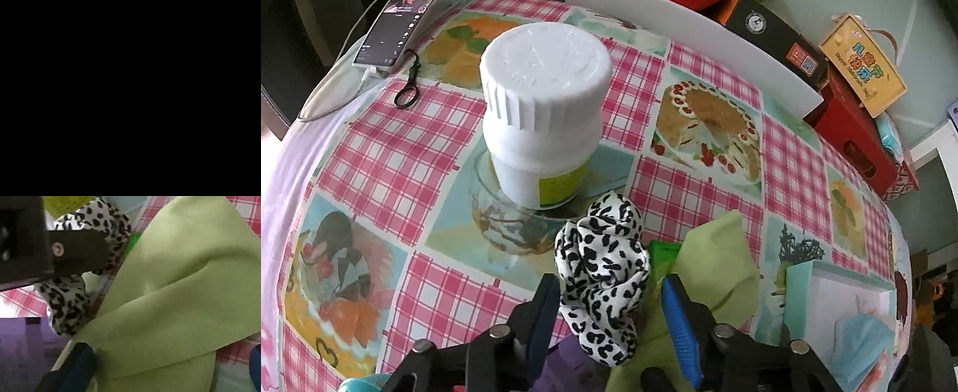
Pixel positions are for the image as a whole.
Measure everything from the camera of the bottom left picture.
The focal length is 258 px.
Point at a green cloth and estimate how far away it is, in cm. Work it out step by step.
Position in the image: (185, 283)
Edges: (106, 294), (213, 373)
Apparent size = sqrt((213 - 106)^2 + (373 - 294)^2) = 133 px
Physical size: about 6.5 cm
Depth = focal length * physical size / apparent size = 258 * 6.5 / 133 = 12.6 cm
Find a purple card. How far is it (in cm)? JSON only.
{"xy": [13, 351], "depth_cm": 12.4}
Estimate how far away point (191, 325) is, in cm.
11.5
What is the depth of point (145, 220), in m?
0.189
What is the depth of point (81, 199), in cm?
17.7
